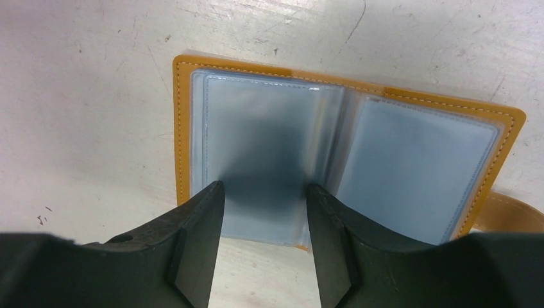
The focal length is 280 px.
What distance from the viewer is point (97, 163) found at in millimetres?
178

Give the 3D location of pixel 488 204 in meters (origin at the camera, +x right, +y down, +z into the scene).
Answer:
(0.111, 0.026, 0.140)

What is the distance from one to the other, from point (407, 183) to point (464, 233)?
0.152ft

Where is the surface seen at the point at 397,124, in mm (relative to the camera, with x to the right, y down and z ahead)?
(58, -13, 126)

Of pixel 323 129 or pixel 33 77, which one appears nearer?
pixel 323 129

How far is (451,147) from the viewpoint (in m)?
0.127

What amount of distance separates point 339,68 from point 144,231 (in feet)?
0.345

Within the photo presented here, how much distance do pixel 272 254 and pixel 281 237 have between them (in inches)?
0.86

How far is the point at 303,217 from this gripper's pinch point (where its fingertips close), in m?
0.031

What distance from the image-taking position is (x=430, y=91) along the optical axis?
127 mm

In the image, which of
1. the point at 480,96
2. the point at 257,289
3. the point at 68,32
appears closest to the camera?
the point at 480,96

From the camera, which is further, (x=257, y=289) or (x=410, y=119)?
(x=257, y=289)

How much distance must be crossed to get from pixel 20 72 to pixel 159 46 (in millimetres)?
92

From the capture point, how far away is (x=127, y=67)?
14.8 centimetres

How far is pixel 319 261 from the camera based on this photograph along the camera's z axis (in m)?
0.110

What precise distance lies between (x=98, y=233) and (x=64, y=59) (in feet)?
0.404

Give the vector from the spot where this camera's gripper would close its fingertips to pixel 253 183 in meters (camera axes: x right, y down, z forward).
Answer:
(-0.006, -0.002, 0.004)

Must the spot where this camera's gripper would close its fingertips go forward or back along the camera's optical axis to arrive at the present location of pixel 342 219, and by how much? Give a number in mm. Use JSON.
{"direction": "back", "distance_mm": 58}

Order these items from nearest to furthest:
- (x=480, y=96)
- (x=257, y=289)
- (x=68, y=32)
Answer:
(x=480, y=96) → (x=68, y=32) → (x=257, y=289)

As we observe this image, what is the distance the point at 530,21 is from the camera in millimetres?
110

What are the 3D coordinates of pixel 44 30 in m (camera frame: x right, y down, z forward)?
(-0.121, -0.066, 0.147)

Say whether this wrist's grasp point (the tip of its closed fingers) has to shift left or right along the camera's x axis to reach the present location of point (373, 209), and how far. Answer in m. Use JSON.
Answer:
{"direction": "right", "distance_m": 0.057}

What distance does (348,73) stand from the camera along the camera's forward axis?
130mm

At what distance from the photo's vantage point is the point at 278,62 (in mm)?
133

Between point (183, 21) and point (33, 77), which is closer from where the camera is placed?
point (183, 21)

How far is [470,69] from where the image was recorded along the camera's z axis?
12.0 cm

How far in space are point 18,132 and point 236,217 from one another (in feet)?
0.501
